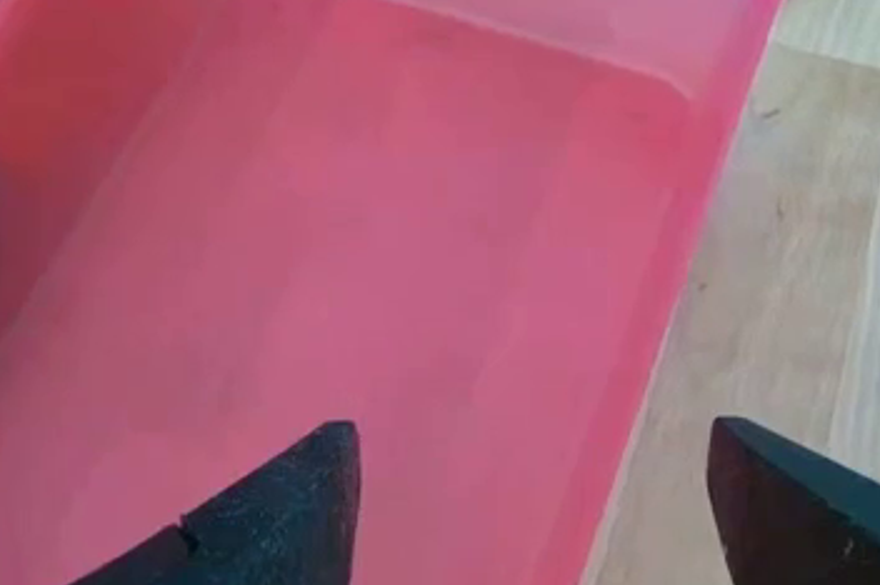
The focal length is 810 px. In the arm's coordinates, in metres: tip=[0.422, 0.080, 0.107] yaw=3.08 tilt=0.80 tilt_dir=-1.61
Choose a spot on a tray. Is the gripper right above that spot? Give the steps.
Tray: pixel (398, 223)
Spot straight below the gripper: (509, 564)
Gap right in the image: about -0.030 m
Gap up in the image: about 0.100 m
Image right, in the arm's axes = (cos(yaw), sin(yaw)) = (cos(3.08), sin(3.08)) = (-0.998, 0.062)
Image up, in the arm's axes = (-sin(yaw), cos(yaw)) = (-0.062, -0.998)
Move = gap right * image right + gap up * image up = -0.030 * (-0.998, 0.062) + 0.100 * (-0.062, -0.998) = (0.024, -0.102) m
Target = tip + move = (0.422, 0.080) + (0.024, -0.102) = (0.446, -0.022) m
Distance to move = sqrt(0.024^2 + (-0.102)^2) = 0.105 m
Lined up (within 0.02 m)? 0.105 >= 0.02, so no
